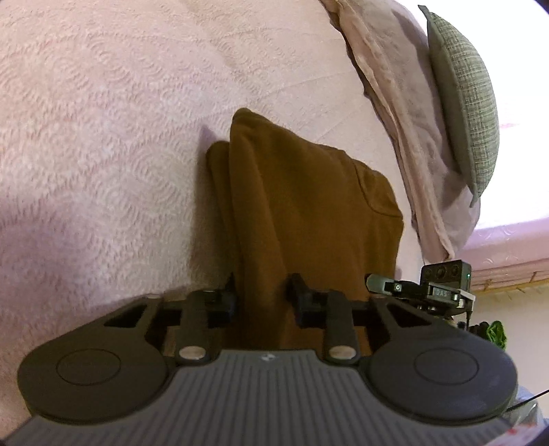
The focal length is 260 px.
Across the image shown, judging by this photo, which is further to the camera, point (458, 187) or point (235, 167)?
point (458, 187)

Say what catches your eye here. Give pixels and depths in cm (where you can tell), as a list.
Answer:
- folded brown garment [308, 212]
- pink bed [103, 137]: 9.8 cm
- pink bedspread [103, 120]: 9.8 cm

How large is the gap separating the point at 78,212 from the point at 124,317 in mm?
53

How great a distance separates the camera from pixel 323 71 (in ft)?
0.980

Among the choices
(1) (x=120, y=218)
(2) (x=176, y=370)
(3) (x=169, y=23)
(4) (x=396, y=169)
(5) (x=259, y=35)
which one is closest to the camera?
(2) (x=176, y=370)

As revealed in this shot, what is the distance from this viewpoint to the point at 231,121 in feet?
0.542

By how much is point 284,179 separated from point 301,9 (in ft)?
1.107

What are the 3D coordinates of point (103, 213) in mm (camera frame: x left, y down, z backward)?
(78, -2, -97)

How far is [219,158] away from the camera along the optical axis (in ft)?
0.469

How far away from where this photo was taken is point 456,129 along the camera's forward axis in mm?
422

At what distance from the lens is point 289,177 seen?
6.54 inches

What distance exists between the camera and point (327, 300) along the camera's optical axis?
0.303ft

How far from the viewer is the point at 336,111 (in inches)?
11.99

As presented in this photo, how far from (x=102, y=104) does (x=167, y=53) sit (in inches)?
2.45

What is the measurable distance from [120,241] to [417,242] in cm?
61.8

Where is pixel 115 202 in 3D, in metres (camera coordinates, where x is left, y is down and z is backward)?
(0.074, -0.007, -0.102)

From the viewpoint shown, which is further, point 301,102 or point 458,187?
point 458,187

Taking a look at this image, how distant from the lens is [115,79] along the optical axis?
103mm
